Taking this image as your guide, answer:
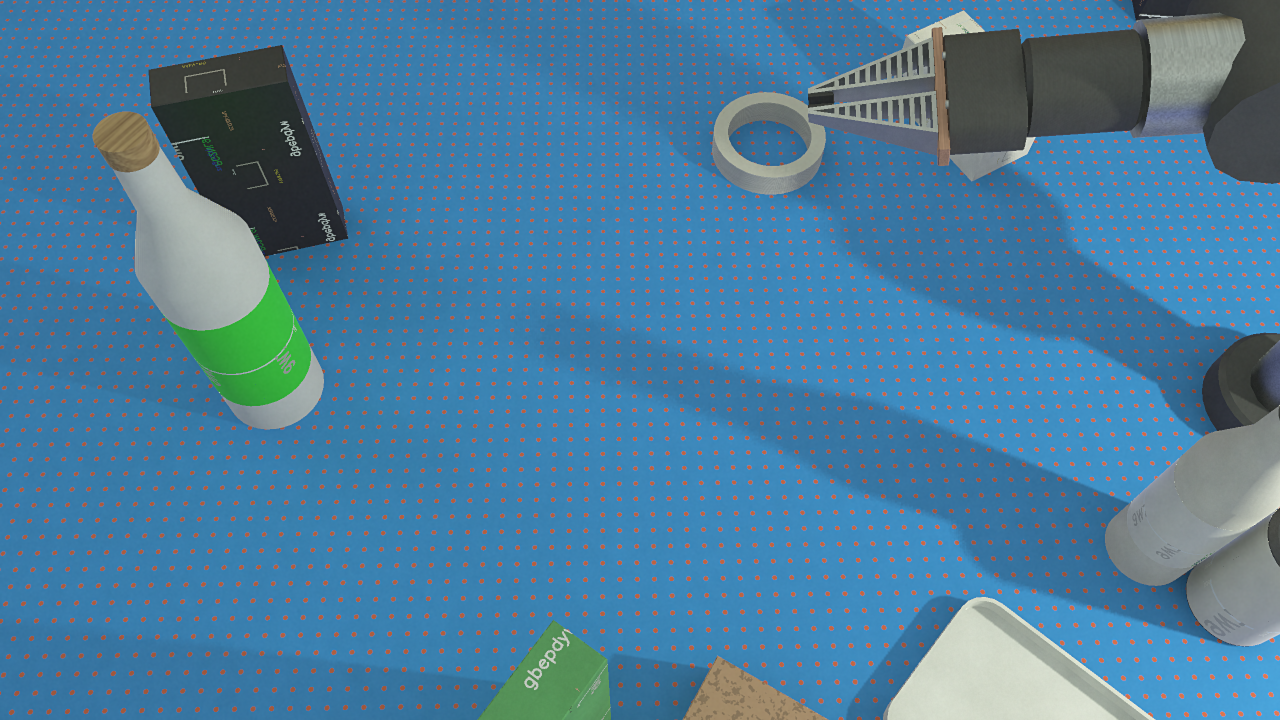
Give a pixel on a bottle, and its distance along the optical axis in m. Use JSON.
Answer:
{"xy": [212, 284], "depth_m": 0.668}

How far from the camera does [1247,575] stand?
2.272 feet

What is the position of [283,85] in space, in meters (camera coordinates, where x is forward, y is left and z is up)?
(0.759, 0.257, 0.198)

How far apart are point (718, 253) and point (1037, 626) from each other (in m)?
0.393

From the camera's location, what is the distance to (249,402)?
790 mm

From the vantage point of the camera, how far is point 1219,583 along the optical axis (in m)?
0.724

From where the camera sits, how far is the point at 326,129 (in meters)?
0.984

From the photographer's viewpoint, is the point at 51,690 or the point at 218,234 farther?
the point at 51,690

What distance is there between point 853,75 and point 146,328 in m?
0.613

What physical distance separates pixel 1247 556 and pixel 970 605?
180 mm

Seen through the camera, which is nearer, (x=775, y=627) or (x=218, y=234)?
(x=218, y=234)

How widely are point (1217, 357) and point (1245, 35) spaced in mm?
415

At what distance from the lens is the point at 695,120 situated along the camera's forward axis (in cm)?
99.5

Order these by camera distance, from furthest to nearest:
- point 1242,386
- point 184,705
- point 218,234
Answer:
1. point 1242,386
2. point 184,705
3. point 218,234

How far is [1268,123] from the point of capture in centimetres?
53.0

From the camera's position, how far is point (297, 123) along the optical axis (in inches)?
31.21

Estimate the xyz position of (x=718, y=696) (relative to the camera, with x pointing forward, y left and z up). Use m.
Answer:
(0.695, -0.052, -0.222)

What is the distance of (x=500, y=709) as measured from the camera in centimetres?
55.5
